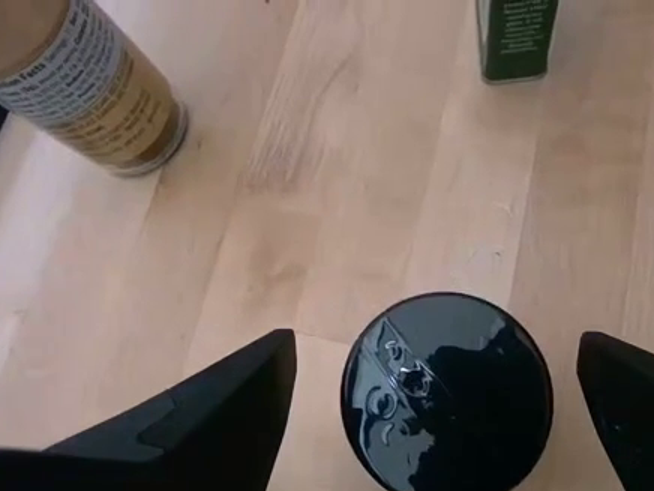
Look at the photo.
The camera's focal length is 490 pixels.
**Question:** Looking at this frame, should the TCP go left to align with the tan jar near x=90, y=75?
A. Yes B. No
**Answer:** A.

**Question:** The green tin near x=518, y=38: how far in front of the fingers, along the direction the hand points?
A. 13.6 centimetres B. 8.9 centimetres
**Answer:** A.

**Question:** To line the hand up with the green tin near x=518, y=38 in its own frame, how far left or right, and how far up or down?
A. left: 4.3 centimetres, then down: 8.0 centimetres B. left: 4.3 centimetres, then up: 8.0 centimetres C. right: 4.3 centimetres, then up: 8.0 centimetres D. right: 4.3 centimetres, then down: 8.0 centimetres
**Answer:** C.

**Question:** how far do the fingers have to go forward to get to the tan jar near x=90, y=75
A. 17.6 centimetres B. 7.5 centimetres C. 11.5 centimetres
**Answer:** C.

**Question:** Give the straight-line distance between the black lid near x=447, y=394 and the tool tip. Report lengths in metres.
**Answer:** 0.012 metres

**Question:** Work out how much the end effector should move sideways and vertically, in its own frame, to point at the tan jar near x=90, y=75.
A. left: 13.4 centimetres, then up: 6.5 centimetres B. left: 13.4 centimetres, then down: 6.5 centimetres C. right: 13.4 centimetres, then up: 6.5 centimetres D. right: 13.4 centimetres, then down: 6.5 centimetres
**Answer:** A.

